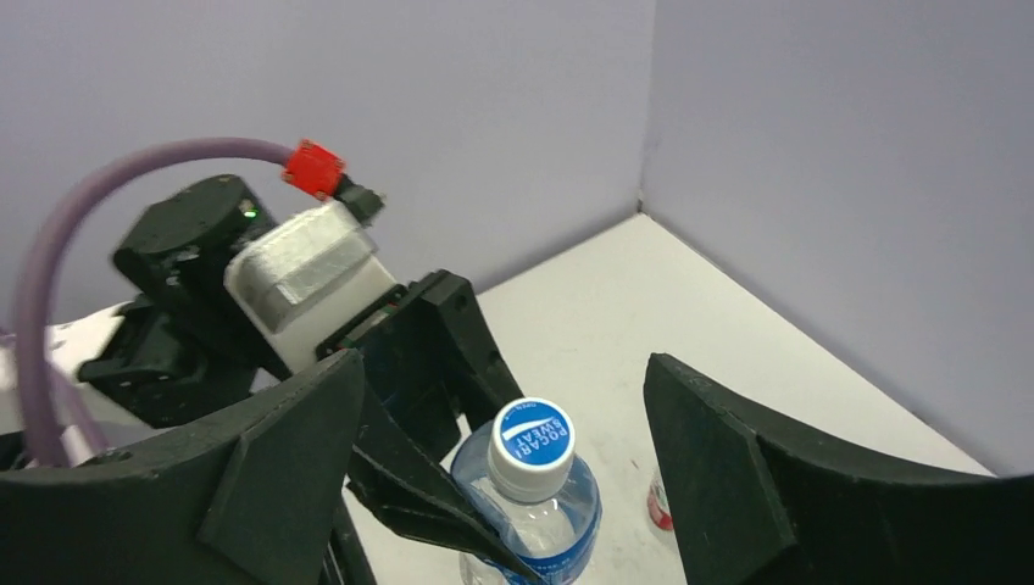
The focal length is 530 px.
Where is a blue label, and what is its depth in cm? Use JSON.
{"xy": [533, 429], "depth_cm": 18.8}
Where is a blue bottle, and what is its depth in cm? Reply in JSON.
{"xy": [522, 475], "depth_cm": 18.2}
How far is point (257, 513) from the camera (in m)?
0.087
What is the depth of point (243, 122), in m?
0.580
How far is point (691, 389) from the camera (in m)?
0.110
